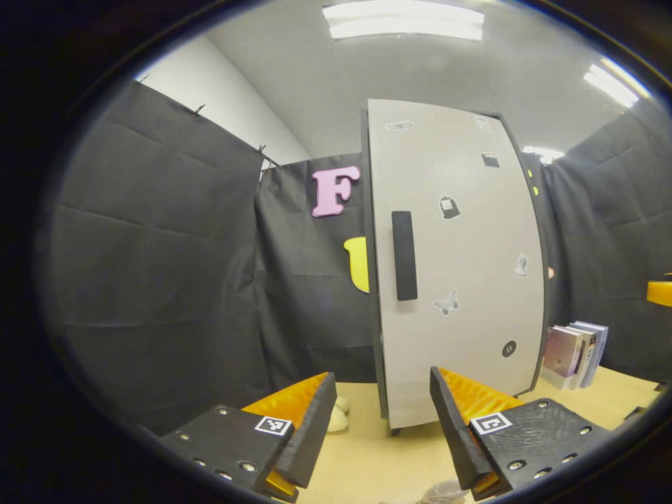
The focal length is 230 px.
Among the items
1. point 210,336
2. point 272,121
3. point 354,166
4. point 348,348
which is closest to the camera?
point 210,336

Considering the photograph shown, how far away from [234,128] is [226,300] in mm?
1711

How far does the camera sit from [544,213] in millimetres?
958

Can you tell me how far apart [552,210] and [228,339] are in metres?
2.093

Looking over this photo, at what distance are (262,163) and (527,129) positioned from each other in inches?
118.21

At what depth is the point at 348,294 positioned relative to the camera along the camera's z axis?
1104mm

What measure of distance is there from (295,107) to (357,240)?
234.9cm

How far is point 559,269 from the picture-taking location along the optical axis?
0.805 meters

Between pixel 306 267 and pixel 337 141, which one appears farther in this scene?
pixel 337 141

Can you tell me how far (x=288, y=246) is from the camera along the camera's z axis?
1254 mm

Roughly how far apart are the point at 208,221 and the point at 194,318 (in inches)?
20.85

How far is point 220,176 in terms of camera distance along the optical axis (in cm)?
110.4

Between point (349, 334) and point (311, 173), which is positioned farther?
point (311, 173)

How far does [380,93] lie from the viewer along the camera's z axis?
6.326 ft

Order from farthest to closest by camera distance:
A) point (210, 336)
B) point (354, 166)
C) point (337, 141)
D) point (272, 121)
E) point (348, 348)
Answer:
point (337, 141)
point (272, 121)
point (354, 166)
point (348, 348)
point (210, 336)

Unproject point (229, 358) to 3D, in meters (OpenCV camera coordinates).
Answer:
(-0.541, 0.566, 0.890)

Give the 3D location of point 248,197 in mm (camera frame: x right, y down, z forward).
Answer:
(-575, -392, 1327)

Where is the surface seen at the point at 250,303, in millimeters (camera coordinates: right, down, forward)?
(-474, 308, 1128)

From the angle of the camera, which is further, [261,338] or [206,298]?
[261,338]

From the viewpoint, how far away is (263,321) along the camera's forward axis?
113.3 cm

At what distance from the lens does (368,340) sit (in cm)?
100.6

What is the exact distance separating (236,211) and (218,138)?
53.8 centimetres

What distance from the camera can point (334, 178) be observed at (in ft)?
4.609
